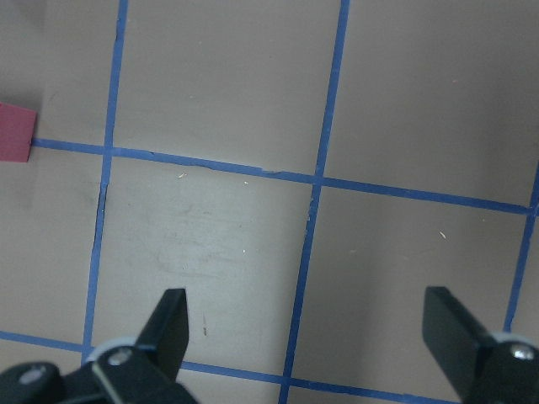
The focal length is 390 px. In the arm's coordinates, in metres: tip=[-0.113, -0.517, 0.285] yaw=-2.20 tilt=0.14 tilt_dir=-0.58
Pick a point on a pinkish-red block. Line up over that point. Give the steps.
Pinkish-red block: at (18, 121)
Spot straight below the gripper: (294, 219)
Offset right in the image ≈ -0.293 m
Offset up in the image ≈ 0.111 m
Image right, in the arm's axes = (cos(yaw), sin(yaw)) = (cos(-2.20), sin(-2.20)) = (-0.589, -0.808)
Image up, in the arm's axes = (-sin(yaw), cos(yaw)) = (0.808, -0.589)
Move = offset right × image right + offset up × image up = -0.293 × (-0.589, -0.808) + 0.111 × (0.808, -0.589) = (0.262, 0.171) m
Target = tip + move = (-0.113, -0.517) + (0.262, 0.171) = (0.149, -0.346) m
Length of the move = √(0.262² + 0.171²) = 0.313 m
Lined up before the move (within 0.02 m)? 0.313 ≥ 0.02, so no
